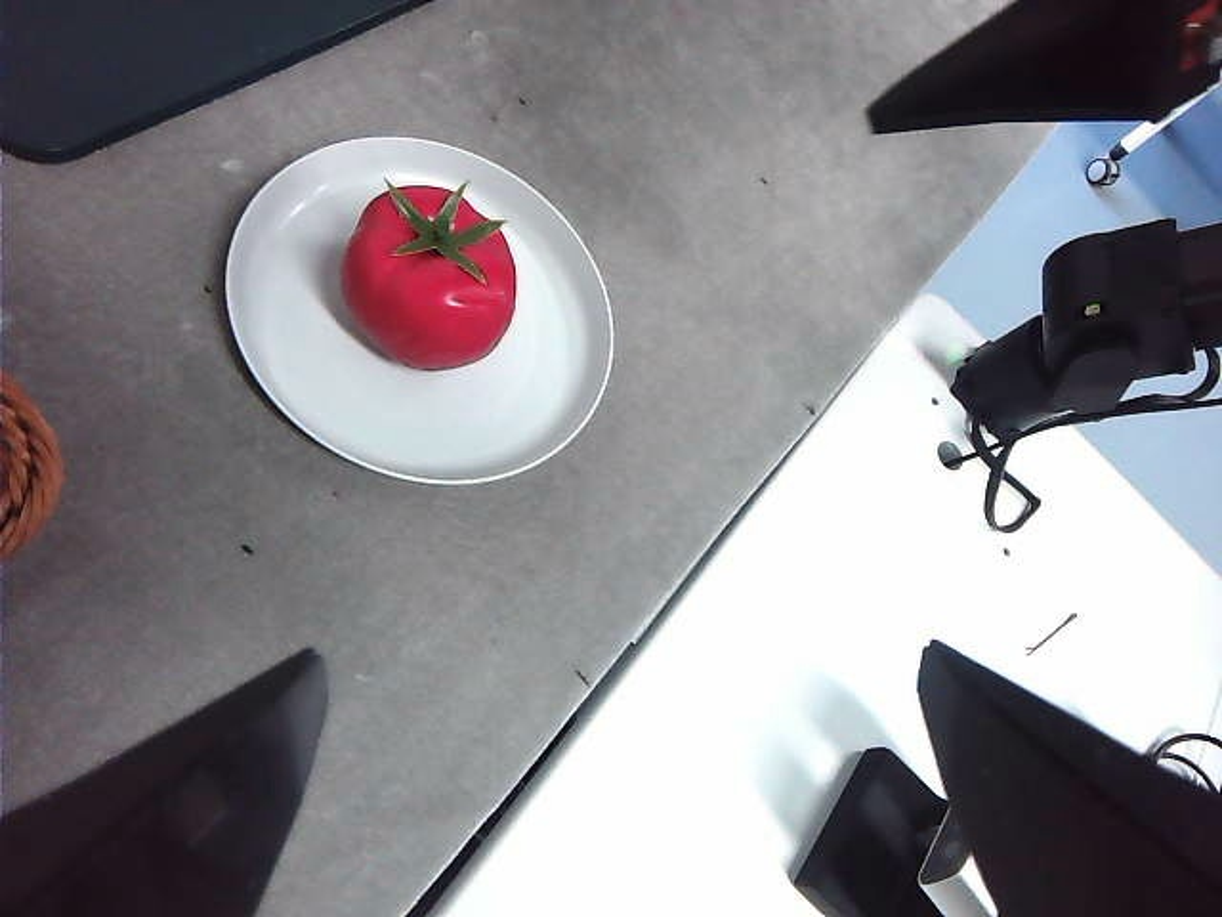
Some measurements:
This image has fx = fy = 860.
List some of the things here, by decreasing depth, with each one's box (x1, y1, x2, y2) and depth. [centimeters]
1. black plastic device: [951, 220, 1222, 441]; 45.0 cm
2. white plate: [225, 138, 613, 483]; 43.4 cm
3. black tray: [0, 0, 426, 162]; 39.9 cm
4. red tomato: [342, 185, 516, 369]; 37.8 cm
5. brown wicker basket: [0, 373, 65, 560]; 29.1 cm

